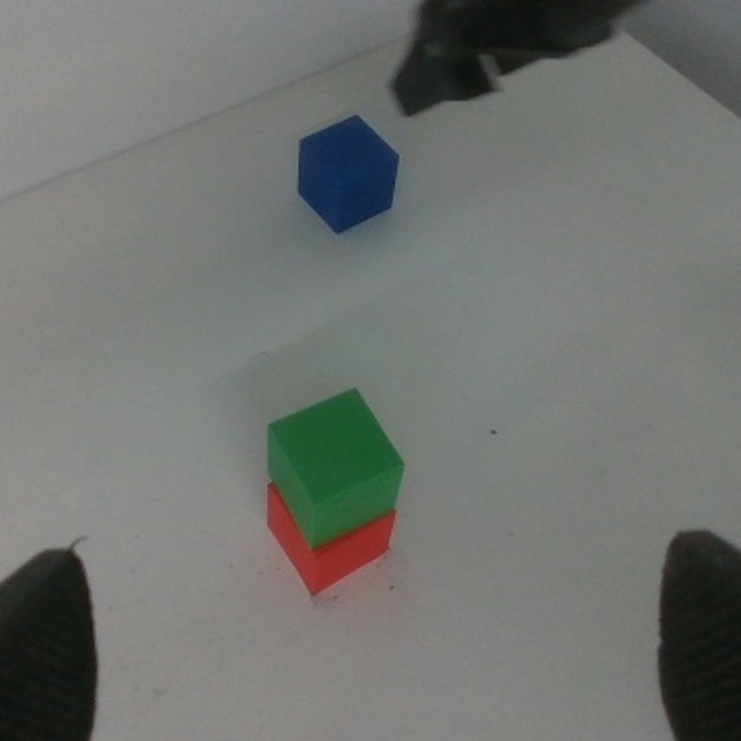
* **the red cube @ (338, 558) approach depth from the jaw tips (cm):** 31.7
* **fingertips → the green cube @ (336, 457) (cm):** 31.9
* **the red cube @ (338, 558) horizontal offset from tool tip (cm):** left: 0.8
